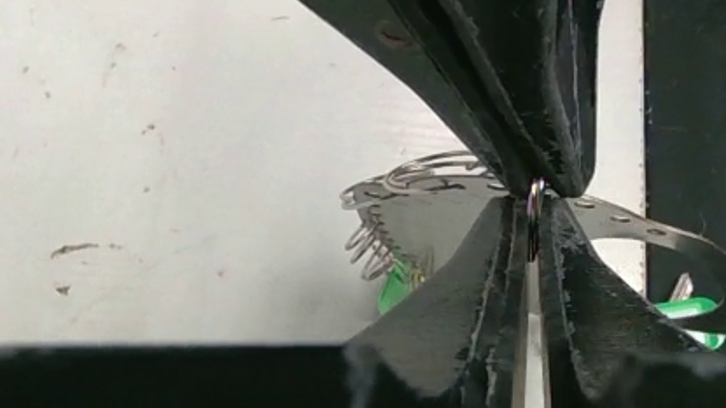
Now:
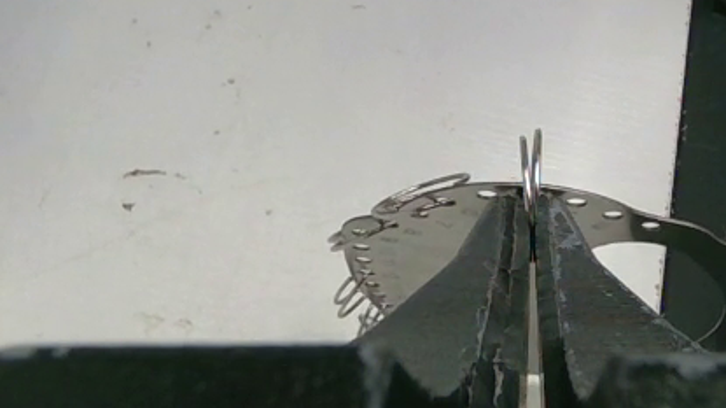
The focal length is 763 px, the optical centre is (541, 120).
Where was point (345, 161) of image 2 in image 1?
[294, 203]
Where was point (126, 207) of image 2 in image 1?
[62, 291]
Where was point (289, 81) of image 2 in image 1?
[216, 118]
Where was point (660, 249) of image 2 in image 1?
[639, 250]
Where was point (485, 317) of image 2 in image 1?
on the gripper
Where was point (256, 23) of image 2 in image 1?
[166, 53]
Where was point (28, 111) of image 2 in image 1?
out of view
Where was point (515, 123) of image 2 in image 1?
hidden
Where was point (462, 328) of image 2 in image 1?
on the gripper
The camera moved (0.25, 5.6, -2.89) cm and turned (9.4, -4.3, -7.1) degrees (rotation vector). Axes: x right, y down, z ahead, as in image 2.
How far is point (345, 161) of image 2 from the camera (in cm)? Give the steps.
In image 1: (294, 203)
Lens distortion: small
With the camera's turn undone = (294, 203) rotated by (-9.4, 4.3, 7.1) degrees = (334, 301)
Shift in y = 301 - 161 = 140 px
Pixels from centre = 301 - 120 = 181 px
Depth = (focal length · move down - pixels from centre · move ahead) / shift = (763 · 5.6 - 181 · (-2.89)) / 140 = (4272.8 - (-523.09)) / 140 = 4795.89 / 140 = 34.3 cm
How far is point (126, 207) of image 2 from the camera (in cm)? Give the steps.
In image 1: (62, 291)
Lens distortion: small
With the camera's turn undone = (62, 291) rotated by (-9.4, 4.3, 7.1) degrees = (95, 359)
Shift in y = 359 - 207 = 152 px
Pixels from centre = 359 - 120 = 239 px
Depth = (focal length · move down - pixels from centre · move ahead) / shift = (763 · 5.6 - 239 · (-2.89)) / 152 = (4272.8 - (-690.71)) / 152 = 4963.51 / 152 = 32.7 cm
